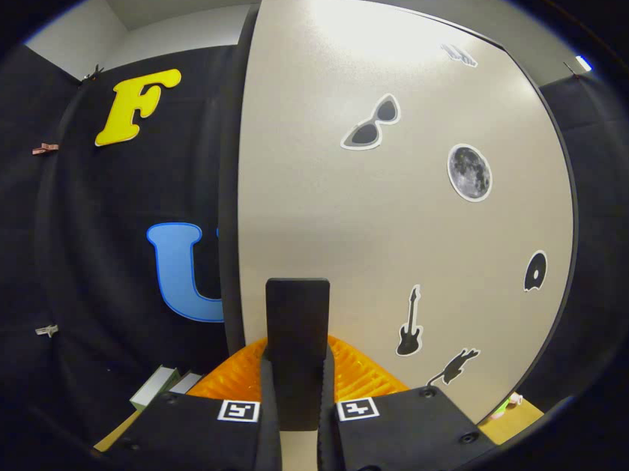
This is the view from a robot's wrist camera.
viewer distance to the black booth wall near (112, 267) - 0.523 m.
depth to the black upright handle near (296, 312) - 0.106 m.
pixel (350, 268) depth value - 0.139 m.
